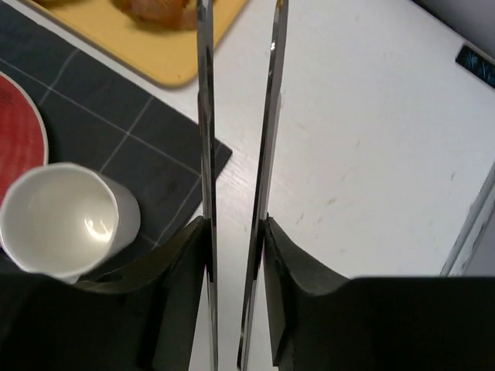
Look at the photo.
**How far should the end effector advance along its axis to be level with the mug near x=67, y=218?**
Around 2.5 in.

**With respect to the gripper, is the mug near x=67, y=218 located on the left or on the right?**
Left.

